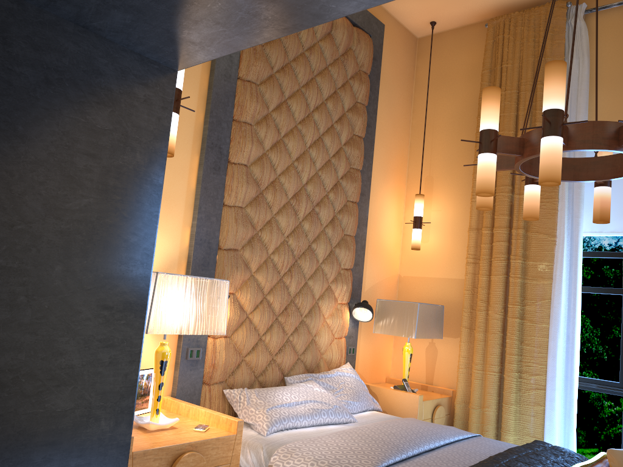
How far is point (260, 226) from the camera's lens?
3811 millimetres

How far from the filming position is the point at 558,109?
7.46 feet

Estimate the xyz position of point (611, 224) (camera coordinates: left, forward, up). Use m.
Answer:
(-2.48, 4.45, 0.17)

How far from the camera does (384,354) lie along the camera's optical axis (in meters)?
5.23

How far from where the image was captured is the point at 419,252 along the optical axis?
5.30 m

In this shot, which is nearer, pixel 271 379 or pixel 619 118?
pixel 271 379

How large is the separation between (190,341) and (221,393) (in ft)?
1.43

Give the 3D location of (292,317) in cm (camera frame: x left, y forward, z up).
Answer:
(14, 405, -54)

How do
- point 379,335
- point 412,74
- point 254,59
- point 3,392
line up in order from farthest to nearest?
point 412,74
point 379,335
point 254,59
point 3,392

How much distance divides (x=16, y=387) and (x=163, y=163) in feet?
2.68

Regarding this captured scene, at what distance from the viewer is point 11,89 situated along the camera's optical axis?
146 cm

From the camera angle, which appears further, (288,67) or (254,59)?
(288,67)

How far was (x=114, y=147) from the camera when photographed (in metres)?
1.69

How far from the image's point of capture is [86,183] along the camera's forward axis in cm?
162

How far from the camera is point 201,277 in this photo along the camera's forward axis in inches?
110

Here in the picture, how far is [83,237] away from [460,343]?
3.76 meters

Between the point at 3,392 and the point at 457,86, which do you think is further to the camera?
the point at 457,86

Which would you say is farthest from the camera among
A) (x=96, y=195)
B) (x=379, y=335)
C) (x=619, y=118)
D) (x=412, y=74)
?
(x=412, y=74)

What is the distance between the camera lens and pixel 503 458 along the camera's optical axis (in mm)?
2931

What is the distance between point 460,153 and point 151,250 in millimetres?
4001

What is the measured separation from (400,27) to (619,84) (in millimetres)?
2096

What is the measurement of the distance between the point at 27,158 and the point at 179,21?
0.57 m

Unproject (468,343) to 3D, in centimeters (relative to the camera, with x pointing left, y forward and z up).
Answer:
(-136, 468, -86)
